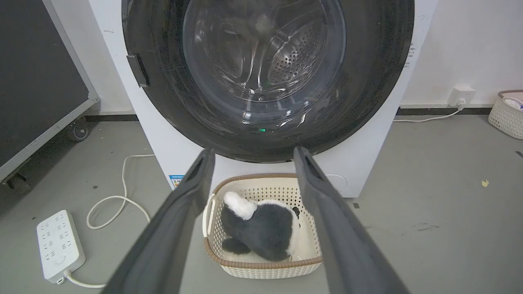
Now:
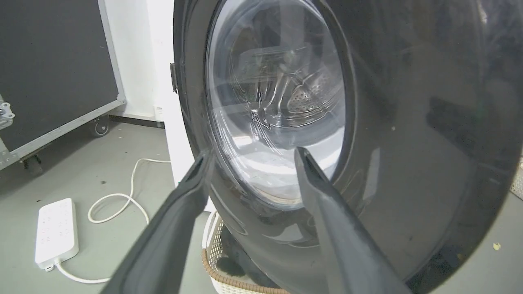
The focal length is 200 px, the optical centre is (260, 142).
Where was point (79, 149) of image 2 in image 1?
[62, 157]
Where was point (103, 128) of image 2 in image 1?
[82, 131]
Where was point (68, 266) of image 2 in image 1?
[78, 276]
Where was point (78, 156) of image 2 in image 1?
[63, 165]
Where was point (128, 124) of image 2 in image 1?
[108, 122]
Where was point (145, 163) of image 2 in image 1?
[134, 159]
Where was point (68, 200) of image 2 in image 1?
[63, 212]
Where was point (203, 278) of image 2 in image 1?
[212, 262]
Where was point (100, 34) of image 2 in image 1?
[51, 30]
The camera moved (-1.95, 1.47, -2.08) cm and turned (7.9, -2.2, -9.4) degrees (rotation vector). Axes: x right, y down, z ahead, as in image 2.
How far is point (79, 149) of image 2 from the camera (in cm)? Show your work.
Same point in image 1: (62, 157)
Lens distortion: too large to triangulate
Depth ≈ 99.0 cm
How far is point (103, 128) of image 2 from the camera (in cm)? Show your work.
Same point in image 1: (82, 131)
Lens distortion: too large to triangulate
Depth ≈ 109.6 cm
